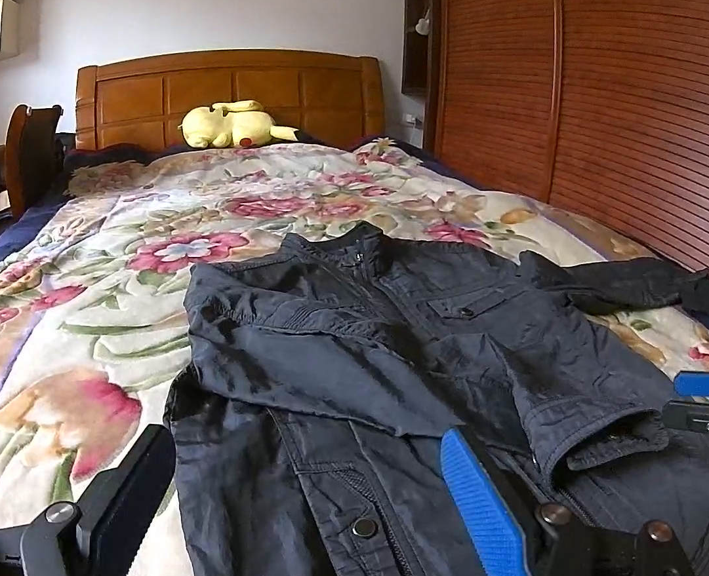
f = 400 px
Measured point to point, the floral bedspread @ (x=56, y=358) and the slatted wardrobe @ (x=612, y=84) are 132.0cm apart.
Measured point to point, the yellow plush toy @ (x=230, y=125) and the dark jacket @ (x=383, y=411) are 149.5cm apart.
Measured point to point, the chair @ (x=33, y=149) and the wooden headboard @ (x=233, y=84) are 93.3cm apart.
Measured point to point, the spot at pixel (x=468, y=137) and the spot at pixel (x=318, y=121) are 70.5cm apart.
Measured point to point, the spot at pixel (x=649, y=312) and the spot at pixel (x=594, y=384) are 31.3cm apart.
